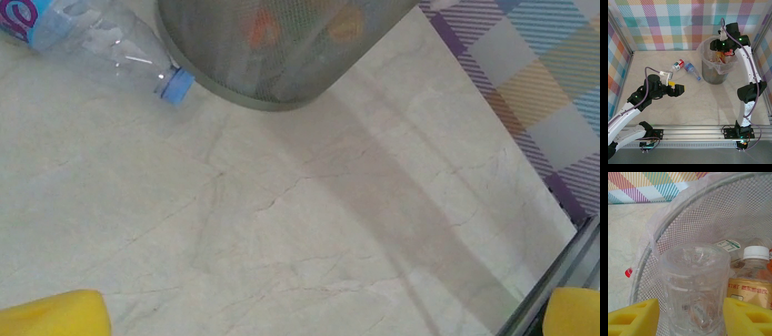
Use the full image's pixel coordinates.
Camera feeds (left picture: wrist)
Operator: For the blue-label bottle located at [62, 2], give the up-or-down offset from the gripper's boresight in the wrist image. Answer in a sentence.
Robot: The blue-label bottle located at [62, 2] is 1.1 in up.
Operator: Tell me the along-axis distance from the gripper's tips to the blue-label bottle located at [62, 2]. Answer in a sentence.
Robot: I'd say 10.6 in.
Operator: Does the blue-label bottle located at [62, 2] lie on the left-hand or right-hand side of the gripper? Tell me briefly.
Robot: Hmm, left.
